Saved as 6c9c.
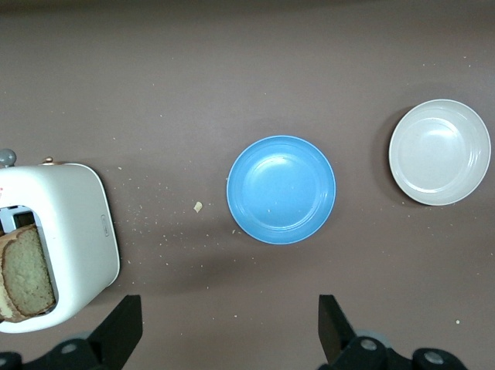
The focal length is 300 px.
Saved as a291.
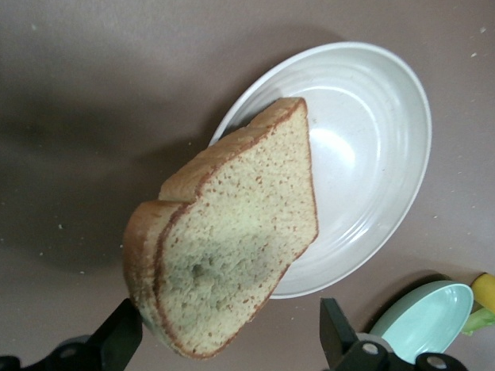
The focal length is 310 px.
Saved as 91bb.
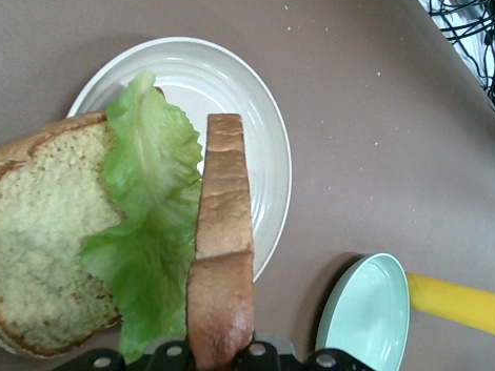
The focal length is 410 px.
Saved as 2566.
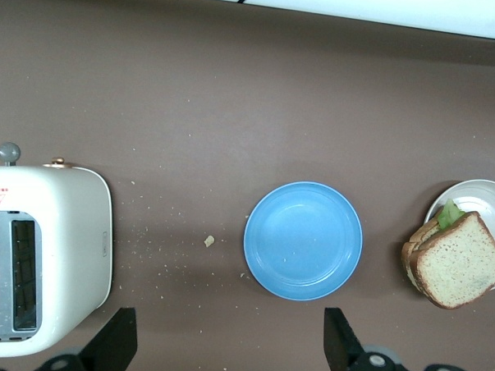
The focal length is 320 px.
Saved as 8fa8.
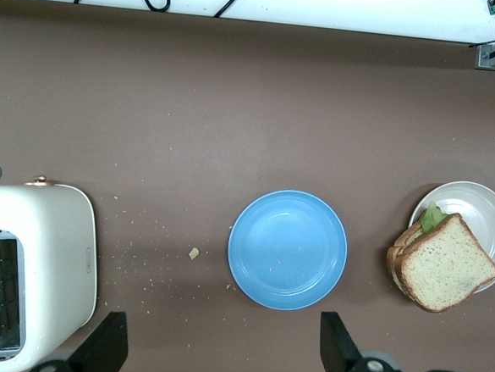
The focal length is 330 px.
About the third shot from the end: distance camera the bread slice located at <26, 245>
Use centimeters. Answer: 18.2 centimetres.
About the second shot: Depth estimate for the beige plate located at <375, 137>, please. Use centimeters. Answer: 23.8 centimetres.
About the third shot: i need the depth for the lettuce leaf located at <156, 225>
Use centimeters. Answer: 20.8 centimetres.
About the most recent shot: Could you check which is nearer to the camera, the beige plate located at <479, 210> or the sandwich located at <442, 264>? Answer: The sandwich.
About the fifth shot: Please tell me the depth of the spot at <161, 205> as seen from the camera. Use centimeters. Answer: 54.2 centimetres.
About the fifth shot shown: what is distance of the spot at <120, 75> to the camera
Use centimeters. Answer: 53.9 centimetres.
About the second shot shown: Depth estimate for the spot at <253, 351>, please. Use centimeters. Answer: 31.2 centimetres.
